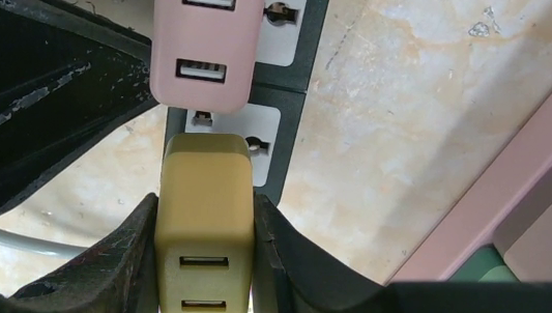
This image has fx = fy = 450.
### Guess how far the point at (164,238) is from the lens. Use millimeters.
Approx. 110 mm.

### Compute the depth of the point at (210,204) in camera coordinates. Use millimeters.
Approx. 117 mm.

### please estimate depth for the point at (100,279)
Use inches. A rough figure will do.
Approx. 3 in.

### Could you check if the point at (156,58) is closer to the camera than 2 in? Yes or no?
No.

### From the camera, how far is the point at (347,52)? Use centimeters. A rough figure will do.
Approx. 18 cm.

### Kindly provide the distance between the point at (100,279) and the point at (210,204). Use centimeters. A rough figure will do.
Approx. 4 cm.

